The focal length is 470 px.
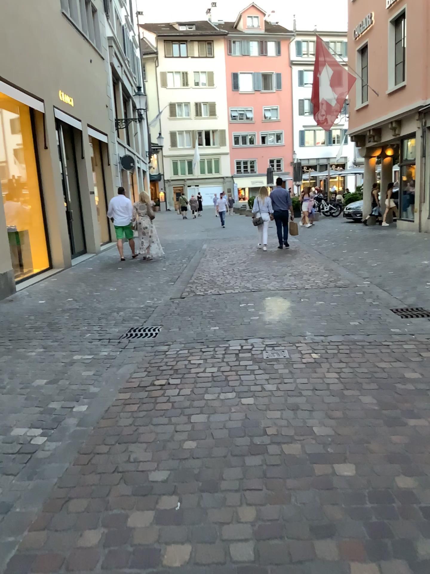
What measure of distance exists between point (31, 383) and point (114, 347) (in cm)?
95

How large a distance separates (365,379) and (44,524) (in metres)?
2.25

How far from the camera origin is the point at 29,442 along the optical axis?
283 cm

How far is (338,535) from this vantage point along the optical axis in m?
1.83

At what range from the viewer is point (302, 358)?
12.7 ft

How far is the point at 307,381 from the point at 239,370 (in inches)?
22.4

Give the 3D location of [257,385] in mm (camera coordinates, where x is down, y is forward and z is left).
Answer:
(748, 3383, -310)

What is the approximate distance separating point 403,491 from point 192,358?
2.24m

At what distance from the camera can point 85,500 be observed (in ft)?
7.27

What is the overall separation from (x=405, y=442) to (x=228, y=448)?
929mm

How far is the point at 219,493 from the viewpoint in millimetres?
2170

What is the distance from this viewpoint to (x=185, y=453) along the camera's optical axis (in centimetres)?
255

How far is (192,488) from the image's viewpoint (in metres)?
2.22

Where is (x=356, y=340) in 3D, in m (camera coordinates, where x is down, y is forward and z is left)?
(0.54, 4.25, -1.27)

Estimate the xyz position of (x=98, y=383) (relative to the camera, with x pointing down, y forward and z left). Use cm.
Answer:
(79, 367, 89)

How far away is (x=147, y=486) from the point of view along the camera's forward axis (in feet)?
7.46

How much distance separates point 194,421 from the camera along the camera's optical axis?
291cm
